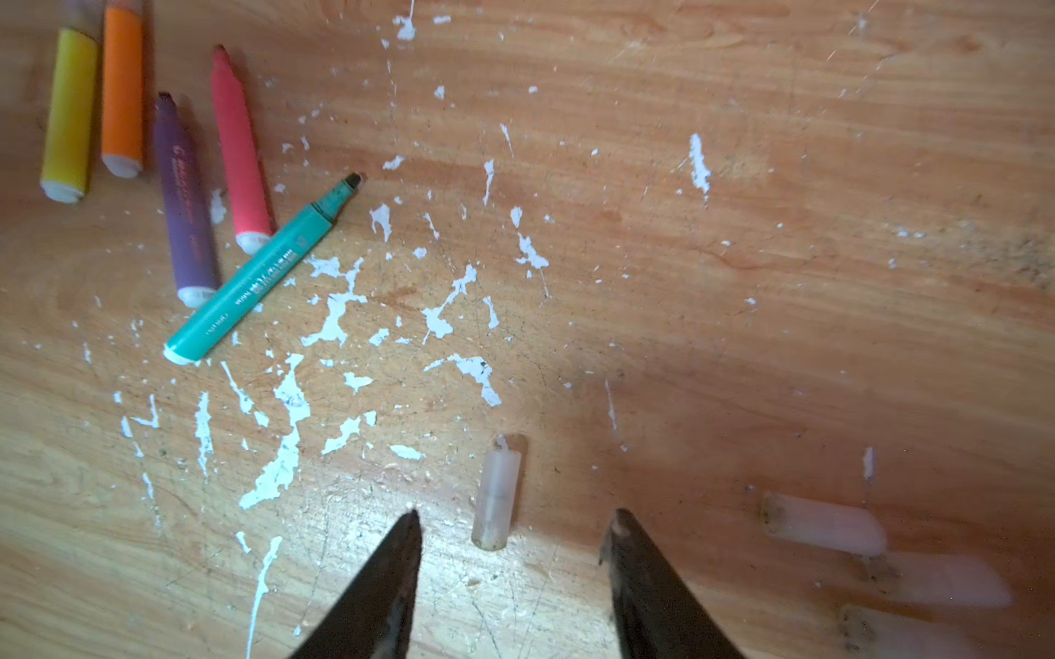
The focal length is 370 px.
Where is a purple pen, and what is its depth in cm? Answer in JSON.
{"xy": [192, 248], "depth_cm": 18.8}
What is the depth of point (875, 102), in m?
0.17
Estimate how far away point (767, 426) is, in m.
0.16
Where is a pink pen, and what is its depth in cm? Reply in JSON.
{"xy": [228, 94], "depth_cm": 20.3}
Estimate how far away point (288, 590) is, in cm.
16.7
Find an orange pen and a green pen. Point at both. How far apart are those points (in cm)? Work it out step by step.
Orange pen: pixel (122, 39), depth ≈ 21.8 cm
Green pen: pixel (280, 255), depth ≈ 18.2 cm
Gap in the image plane ≈ 17.1 cm
Depth gap = 21.8 - 18.2 = 3.6 cm
Total distance = √(gap in the image plane² + depth gap²) = √(17.1² + 3.6²) = 17.5 cm
